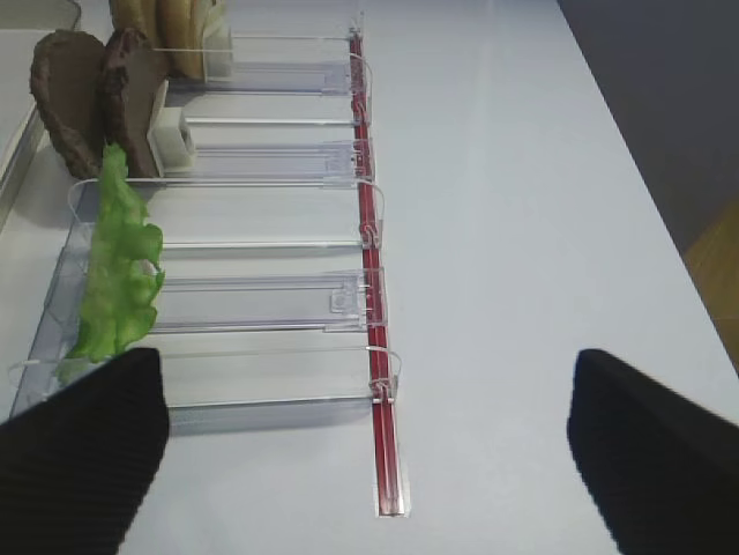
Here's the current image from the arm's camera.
For this frame, decide whether the end effector is aligned with the lettuce at (116, 272) to within 5 centimeters. (Y/N)

N

Tell me how much farther the gripper must advance to line up with the lettuce at (116, 272). Use centimetres.

13.4 centimeters

